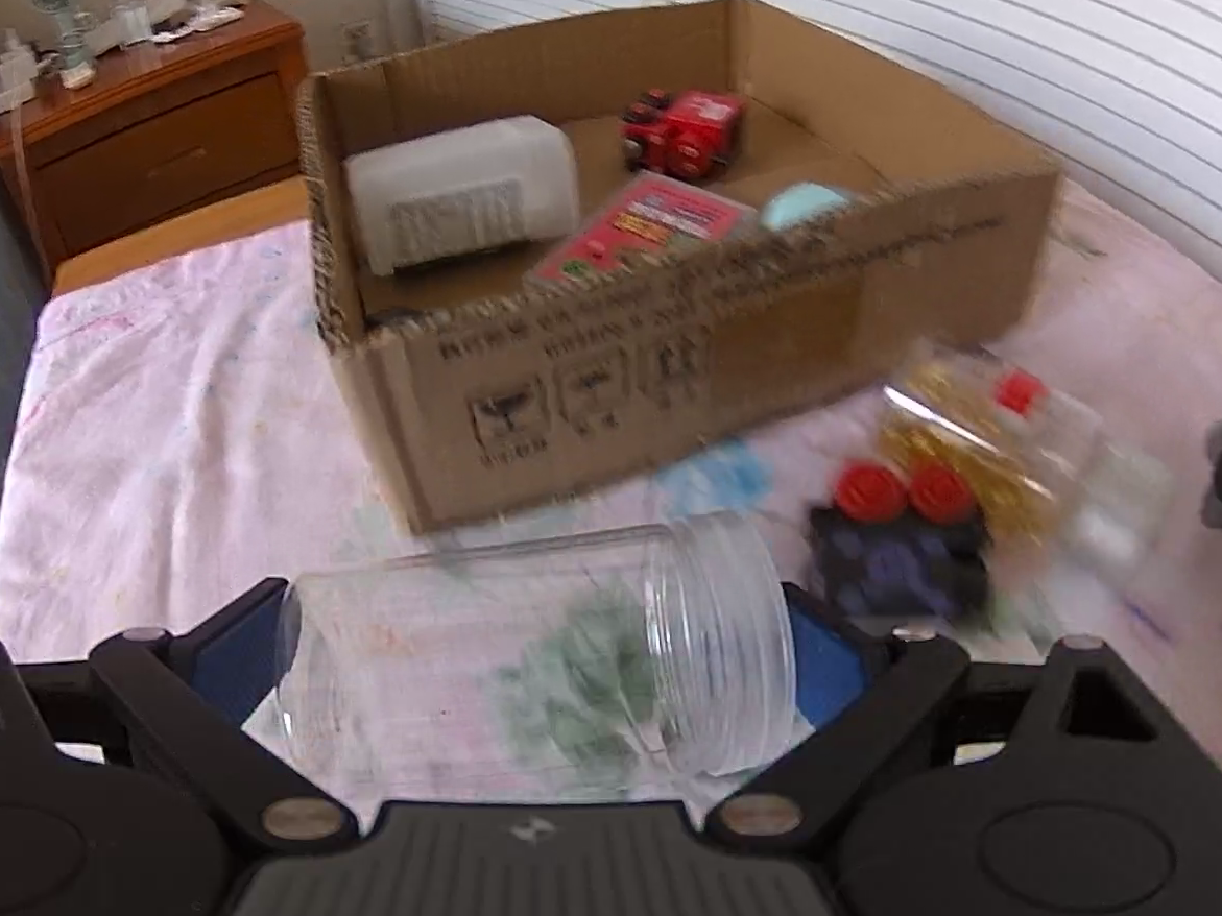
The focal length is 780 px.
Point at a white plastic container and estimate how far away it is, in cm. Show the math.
Position in the image: (497, 183)
Endpoints: (355, 216), (575, 167)
Size in pixels = √((575 − 355)² + (216 − 167)²) = 225 px
Actual size ≈ 8.4 cm
Distance = focal length × actual size / size in pixels = 780 × 8.4 / 225 = 29.1 cm
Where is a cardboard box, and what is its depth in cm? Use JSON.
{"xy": [514, 394], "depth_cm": 20.2}
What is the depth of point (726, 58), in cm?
41.3
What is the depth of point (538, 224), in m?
0.291
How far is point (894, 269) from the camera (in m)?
0.217
